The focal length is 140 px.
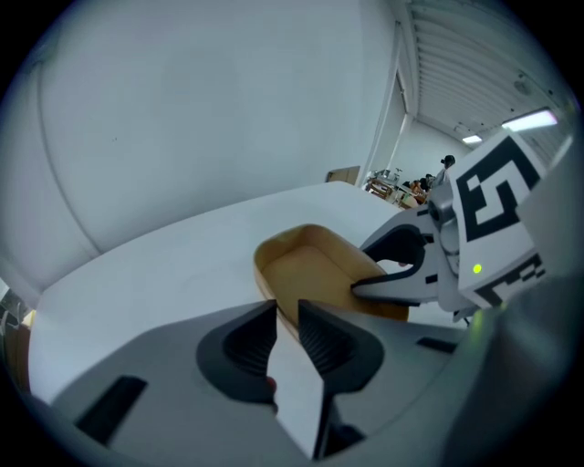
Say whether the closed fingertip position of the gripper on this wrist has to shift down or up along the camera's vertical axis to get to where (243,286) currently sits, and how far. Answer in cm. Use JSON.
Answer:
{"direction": "down", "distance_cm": 2.7}

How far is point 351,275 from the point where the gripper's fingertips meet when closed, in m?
0.080

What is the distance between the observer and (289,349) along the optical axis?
136 mm

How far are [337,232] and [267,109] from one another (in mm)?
419

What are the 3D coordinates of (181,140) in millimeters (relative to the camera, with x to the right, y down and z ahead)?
(-252, -215, 231)

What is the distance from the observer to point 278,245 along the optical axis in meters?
0.157

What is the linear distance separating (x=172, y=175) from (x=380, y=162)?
3.692 meters

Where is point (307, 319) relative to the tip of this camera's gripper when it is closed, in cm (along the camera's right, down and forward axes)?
(0.4, 1.0, -2.0)

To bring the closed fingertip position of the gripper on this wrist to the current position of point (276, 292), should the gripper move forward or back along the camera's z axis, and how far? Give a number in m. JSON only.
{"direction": "forward", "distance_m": 0.031}

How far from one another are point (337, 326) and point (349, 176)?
128.1 centimetres

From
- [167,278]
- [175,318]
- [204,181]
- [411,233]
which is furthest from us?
[204,181]

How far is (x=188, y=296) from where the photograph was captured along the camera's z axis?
6.42 inches

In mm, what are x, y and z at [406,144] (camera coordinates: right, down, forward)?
(3657, -2775, 3098)

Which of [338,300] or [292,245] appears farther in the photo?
[292,245]

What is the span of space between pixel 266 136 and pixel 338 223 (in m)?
0.360

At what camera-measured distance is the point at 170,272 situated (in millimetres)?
183

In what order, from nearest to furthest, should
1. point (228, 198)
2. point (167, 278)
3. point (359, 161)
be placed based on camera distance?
point (167, 278), point (228, 198), point (359, 161)

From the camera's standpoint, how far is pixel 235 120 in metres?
0.297

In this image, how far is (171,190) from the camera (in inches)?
10.81

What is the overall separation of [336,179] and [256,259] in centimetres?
99.0

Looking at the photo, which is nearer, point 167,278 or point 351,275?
point 351,275

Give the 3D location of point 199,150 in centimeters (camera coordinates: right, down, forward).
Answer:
(-22.8, -20.6, 27.8)

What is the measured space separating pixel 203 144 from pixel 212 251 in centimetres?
27.1

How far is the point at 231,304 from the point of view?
0.169 metres

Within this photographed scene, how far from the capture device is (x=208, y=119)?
24.7cm

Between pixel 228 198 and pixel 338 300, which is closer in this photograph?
pixel 338 300

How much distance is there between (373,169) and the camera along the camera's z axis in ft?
8.592
